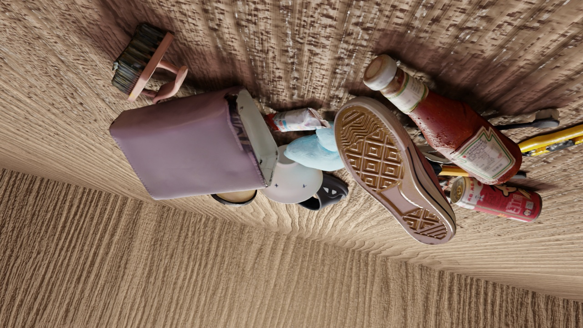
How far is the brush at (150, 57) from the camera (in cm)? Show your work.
Opposite edges: (153, 26), (153, 103)
True size across the view ≈ 9.4 cm
Size in the image = 103 − 26 = 77 px
Focal length ≈ 420 px
Depth = focal length × true size / size in the image = 420 × 9.4 / 77 = 51.3 cm
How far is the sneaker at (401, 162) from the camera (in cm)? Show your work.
Opposite edges: (343, 105), (444, 243)
True size across the view ≈ 22.6 cm
Size in the image = √((444 − 343)² + (243 − 105)²) = 171 px
Depth = focal length × true size / size in the image = 420 × 22.6 / 171 = 55.5 cm
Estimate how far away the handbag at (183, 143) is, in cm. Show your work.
Opposite edges: (128, 162), (271, 133)
True size across the view ≈ 21.0 cm
Size in the image = √((271 − 128)² + (162 − 133)²) = 146 px
Depth = focal length × true size / size in the image = 420 × 21.0 / 146 = 60.4 cm
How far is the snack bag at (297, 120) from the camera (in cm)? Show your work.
Opposite edges: (264, 116), (330, 127)
True size across the view ≈ 9.5 cm
Size in the image = √((330 − 264)² + (127 − 116)²) = 67 px
Depth = focal length × true size / size in the image = 420 × 9.5 / 67 = 59.6 cm
